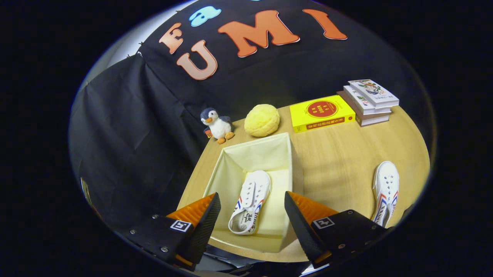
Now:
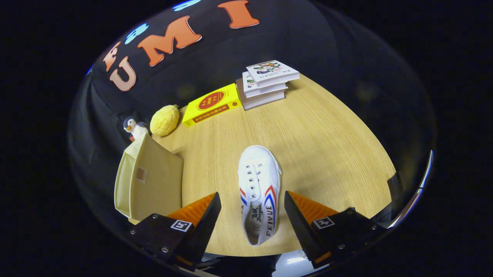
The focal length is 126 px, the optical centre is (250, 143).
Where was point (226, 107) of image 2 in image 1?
[342, 119]
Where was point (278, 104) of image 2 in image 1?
[385, 126]
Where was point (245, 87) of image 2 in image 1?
[361, 104]
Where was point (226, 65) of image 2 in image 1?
[324, 75]
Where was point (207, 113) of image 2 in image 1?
[323, 122]
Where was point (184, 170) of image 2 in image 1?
[306, 181]
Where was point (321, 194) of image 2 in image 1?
out of view
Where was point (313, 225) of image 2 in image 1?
on the gripper
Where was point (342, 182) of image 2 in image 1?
out of view
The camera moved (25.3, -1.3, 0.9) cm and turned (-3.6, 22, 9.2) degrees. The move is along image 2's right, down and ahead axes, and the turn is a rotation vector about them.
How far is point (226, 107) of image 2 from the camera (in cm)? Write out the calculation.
In image 1: (342, 119)
Lens distortion: too large to triangulate
Depth by eye ≈ 46.4 cm
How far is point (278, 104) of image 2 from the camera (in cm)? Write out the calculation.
In image 1: (385, 126)
Lens distortion: too large to triangulate
Depth by eye ≈ 40.9 cm
